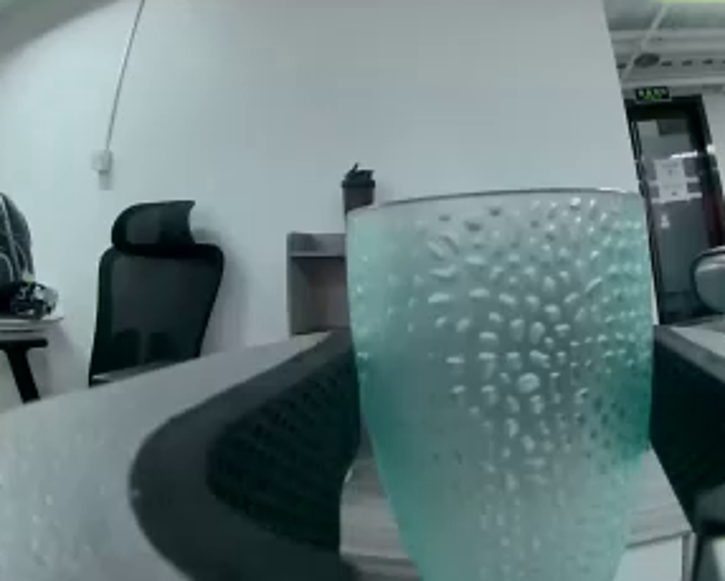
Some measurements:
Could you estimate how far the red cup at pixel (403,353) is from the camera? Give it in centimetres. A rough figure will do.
Can't see any red cup.
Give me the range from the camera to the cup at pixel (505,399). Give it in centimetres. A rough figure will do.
8
